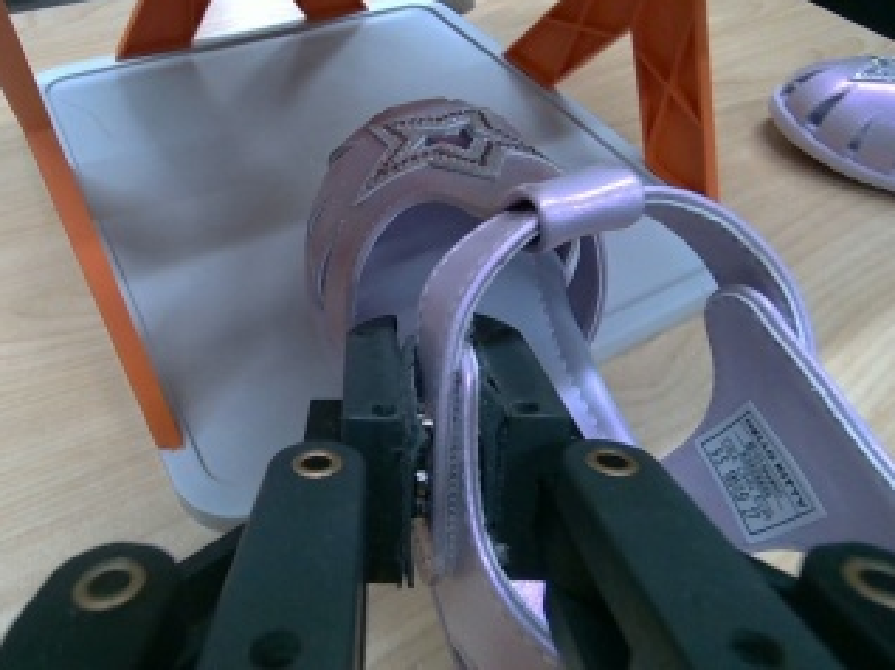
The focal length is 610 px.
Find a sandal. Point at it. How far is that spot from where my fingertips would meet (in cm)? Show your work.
Where the fingertips would meet: pixel (418, 372), depth ≈ 11.4 cm
Sandal: pixel (868, 111), depth ≈ 27.6 cm
Forward = object depth − fingertip depth = 27.6 − 11.4 = 16.2 cm
Right of the fingertips ≈ 21.9 cm
Down from the fingertips ≈ -10.8 cm
Total distance = √(forward² + right² + down²) = √(16.2² + 21.9² + (-10.8)²) = 29.3 cm
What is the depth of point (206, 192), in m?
0.253
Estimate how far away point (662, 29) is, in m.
0.245
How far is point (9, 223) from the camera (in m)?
0.248
